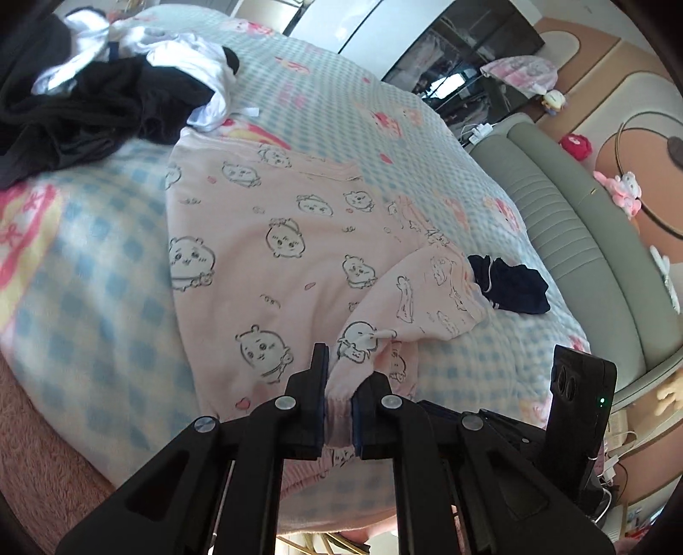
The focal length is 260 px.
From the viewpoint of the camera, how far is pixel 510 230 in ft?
2.301

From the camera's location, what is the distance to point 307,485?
14.1 centimetres

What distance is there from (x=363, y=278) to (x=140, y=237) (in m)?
0.200

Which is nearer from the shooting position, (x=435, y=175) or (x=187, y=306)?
(x=187, y=306)

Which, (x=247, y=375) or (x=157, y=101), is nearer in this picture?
(x=247, y=375)

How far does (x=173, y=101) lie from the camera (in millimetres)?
207

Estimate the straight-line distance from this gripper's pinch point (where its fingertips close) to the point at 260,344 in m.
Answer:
0.066

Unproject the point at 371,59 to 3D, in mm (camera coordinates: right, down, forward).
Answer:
(273, -1658, 1417)

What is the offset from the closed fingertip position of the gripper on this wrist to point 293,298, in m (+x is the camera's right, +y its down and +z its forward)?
(-0.032, -0.023, 0.072)

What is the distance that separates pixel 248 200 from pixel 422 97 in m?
2.192

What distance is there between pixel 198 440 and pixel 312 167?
0.345 metres

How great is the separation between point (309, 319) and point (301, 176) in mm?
195

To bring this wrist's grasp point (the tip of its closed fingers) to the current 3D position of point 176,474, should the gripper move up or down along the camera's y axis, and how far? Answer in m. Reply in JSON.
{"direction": "down", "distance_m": 0.017}

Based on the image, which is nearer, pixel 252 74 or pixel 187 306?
pixel 187 306

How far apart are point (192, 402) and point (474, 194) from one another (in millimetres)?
896

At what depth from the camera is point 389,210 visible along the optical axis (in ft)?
1.221

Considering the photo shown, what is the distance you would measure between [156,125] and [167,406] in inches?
10.93

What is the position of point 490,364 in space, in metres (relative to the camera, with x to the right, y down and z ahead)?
(0.215, 0.113, 0.305)

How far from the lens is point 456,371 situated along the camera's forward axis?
26.4 centimetres

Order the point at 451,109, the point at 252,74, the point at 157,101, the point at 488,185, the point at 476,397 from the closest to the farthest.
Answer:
1. the point at 157,101
2. the point at 476,397
3. the point at 252,74
4. the point at 488,185
5. the point at 451,109

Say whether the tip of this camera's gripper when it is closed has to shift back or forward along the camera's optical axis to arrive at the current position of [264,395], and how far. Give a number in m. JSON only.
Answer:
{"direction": "forward", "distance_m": 0.026}

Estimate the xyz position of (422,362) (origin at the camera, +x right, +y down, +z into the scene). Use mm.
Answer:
(88, 80, 246)

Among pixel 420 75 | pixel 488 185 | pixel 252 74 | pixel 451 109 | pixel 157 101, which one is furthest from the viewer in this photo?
pixel 451 109

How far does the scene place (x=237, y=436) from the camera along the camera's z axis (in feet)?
0.220

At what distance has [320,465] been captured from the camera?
0.455 feet

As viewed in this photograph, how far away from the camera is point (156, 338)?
130 mm

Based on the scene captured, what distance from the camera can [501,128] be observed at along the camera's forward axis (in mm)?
1156
